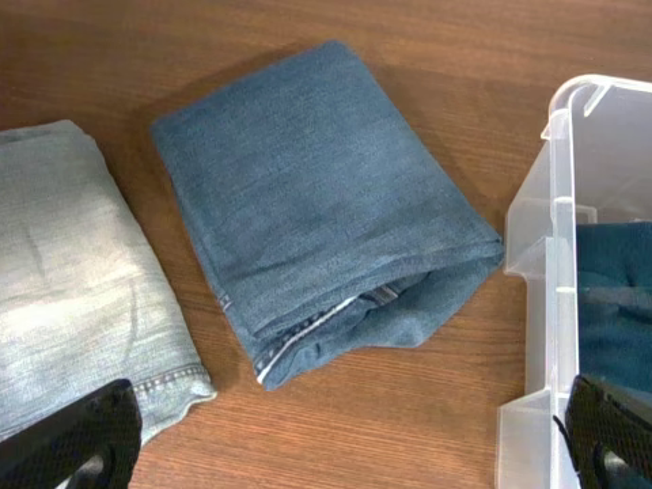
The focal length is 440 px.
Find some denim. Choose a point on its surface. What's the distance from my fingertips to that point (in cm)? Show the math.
Where the fingertips would meet: pixel (352, 401), depth ≈ 9.5 cm
Denim: pixel (348, 249), depth ≈ 31.0 cm
Ahead = object depth − fingertip depth = 31.0 − 9.5 = 21.5 cm
Right of the fingertips ≈ -0.5 cm
Down from the fingertips ≈ -3.1 cm
Straight-line distance = √(ahead² + right² + down²) = √(21.5² + (-0.5)² + (-3.1)²) = 21.7 cm
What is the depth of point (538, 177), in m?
0.296
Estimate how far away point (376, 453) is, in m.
0.314
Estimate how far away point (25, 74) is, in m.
0.425
